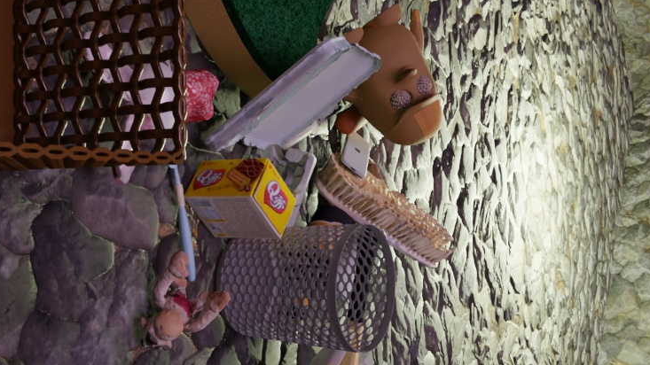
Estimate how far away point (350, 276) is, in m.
1.230
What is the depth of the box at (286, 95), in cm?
102.4
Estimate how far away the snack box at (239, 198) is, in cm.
99.3
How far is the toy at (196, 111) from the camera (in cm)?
88.6
